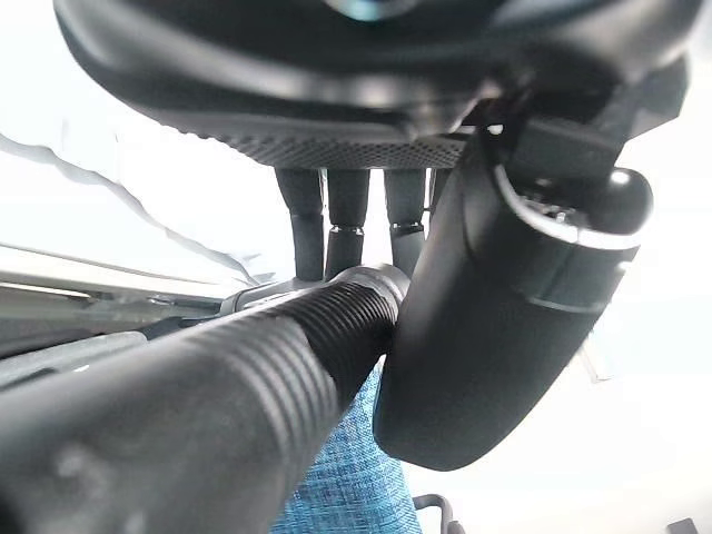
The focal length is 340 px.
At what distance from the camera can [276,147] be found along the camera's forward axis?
8.1cm

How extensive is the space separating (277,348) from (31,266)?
1.005 ft

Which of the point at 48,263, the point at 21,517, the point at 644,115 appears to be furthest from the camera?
the point at 48,263

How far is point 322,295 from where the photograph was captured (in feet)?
0.276

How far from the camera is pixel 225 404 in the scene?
0.047 m

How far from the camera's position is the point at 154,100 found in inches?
2.30

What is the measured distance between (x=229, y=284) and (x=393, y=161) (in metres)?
0.419

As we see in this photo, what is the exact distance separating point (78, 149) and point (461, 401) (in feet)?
1.090

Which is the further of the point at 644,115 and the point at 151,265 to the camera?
the point at 151,265

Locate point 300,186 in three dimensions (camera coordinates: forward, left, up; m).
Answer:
(0.125, 0.026, 0.034)

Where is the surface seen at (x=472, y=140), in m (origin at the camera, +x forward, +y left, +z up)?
(0.060, -0.018, 0.025)

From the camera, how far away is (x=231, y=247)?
437mm

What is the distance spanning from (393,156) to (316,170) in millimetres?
41

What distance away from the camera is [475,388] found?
69mm

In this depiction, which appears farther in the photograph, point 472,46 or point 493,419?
point 493,419

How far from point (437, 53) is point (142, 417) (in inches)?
2.39

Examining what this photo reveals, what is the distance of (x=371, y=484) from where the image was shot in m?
0.135

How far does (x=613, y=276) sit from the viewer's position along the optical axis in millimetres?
54

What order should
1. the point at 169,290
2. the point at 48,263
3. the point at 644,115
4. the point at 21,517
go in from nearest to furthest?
the point at 21,517, the point at 644,115, the point at 48,263, the point at 169,290

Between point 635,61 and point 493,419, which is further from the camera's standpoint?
point 493,419

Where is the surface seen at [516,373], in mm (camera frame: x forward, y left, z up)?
(64, -28, -18)

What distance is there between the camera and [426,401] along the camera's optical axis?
0.076m
